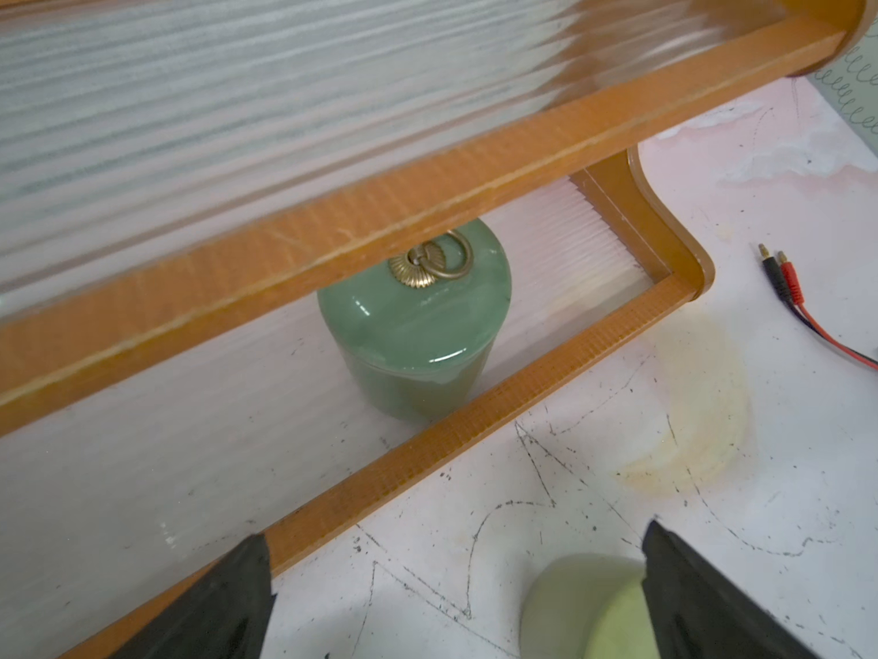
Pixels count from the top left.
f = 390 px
Moving forward 2 inches along where it's aimed, does the hand stay short of the green canister? Yes or no? yes
For pointing straight at the green canister, is the needed shift up or down in the camera frame? up
Which way should I jog the tool to line it up with the green canister, left or right? left
